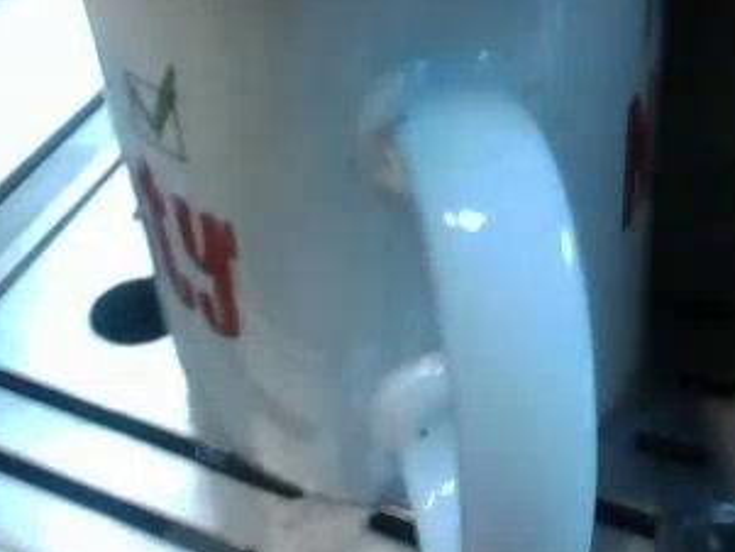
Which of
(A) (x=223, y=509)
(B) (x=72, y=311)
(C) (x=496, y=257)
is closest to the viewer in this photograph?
(C) (x=496, y=257)

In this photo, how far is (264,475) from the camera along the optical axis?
239 millimetres

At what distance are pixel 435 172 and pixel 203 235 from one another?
0.051 m

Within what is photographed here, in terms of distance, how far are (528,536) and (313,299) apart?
0.049m

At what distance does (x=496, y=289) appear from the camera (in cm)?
15.7

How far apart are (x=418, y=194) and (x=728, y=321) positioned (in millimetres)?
108

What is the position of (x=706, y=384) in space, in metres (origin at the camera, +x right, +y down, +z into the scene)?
(0.055, 0.018, 0.245)

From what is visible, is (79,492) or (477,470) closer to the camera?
(477,470)

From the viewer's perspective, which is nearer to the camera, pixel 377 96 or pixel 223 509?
pixel 377 96

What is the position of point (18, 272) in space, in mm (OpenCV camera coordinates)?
(-67, -1, 285)

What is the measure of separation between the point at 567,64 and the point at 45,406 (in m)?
0.116

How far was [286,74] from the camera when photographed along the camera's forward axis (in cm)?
17.7

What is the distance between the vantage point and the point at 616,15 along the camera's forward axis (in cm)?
19.1

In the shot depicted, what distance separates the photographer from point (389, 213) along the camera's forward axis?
0.190m

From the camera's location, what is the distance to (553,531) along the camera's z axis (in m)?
0.169

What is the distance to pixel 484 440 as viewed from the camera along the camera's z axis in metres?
0.162

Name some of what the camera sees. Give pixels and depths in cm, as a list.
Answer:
- mug (313, 194): 18.8 cm

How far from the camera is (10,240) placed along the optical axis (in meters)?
0.295
